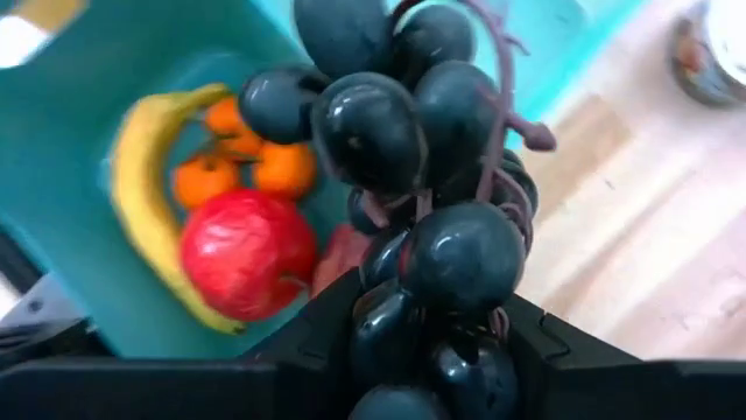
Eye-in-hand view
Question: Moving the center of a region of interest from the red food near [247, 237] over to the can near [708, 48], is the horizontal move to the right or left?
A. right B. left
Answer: A.

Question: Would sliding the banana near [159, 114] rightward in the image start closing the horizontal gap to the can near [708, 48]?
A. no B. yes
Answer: B.

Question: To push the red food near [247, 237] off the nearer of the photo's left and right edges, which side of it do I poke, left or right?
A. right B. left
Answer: A.

